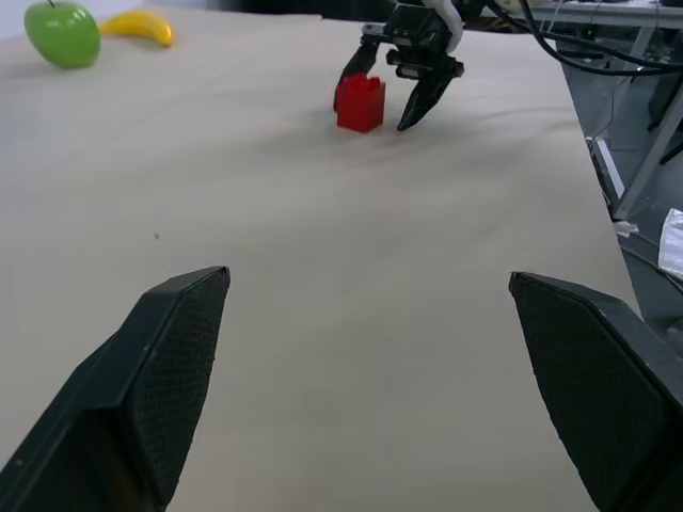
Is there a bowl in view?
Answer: nope
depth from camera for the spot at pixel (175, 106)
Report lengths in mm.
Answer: The spot at pixel (175, 106) sits about 431 millimeters away.
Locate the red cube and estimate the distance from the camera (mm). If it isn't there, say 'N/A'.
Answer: (361, 101), 364 millimeters
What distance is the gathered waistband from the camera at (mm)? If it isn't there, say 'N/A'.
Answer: N/A
